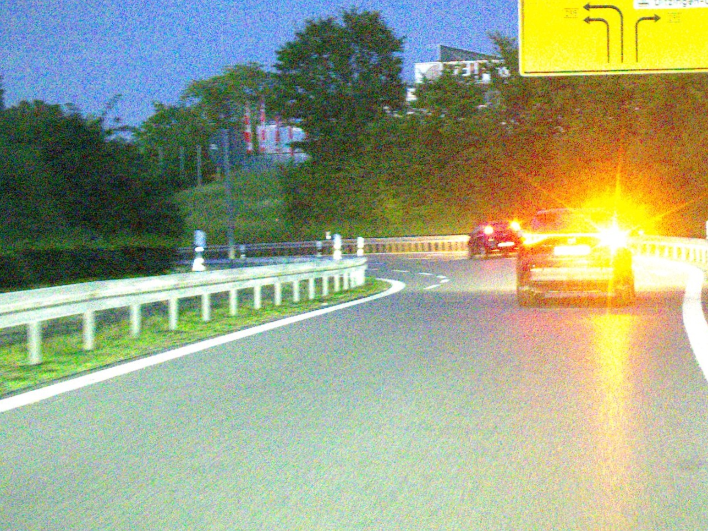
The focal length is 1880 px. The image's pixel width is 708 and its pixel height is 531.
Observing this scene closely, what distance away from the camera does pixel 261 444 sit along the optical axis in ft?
39.3

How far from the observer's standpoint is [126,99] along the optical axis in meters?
40.8

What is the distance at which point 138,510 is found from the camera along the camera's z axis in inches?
368

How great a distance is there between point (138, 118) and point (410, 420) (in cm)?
2802

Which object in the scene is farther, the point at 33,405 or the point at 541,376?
the point at 541,376

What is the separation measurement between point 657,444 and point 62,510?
4.16m

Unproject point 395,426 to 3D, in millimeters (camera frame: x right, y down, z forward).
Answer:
(282, 1089, 12820)

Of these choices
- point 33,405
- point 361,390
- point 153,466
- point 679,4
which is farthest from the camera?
point 679,4

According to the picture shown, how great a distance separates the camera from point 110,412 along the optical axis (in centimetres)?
1408

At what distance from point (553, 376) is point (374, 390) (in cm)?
196

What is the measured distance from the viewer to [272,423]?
43.1 ft

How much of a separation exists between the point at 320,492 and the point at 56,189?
24101mm

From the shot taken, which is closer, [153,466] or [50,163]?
[153,466]

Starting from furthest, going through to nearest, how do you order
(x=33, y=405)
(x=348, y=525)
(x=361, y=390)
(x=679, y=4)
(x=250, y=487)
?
(x=679, y=4)
(x=361, y=390)
(x=33, y=405)
(x=250, y=487)
(x=348, y=525)

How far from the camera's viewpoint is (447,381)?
16.4m

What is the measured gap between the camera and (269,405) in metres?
14.4

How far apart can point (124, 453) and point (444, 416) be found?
278cm

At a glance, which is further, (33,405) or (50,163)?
(50,163)

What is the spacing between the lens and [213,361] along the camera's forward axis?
18.9 metres

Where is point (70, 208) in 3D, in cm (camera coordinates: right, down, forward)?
(-521, -104, 3473)

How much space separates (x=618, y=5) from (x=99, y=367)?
36.1 m

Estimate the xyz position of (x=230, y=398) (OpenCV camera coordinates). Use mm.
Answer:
(-977, 1046, 15035)

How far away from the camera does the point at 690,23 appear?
170ft
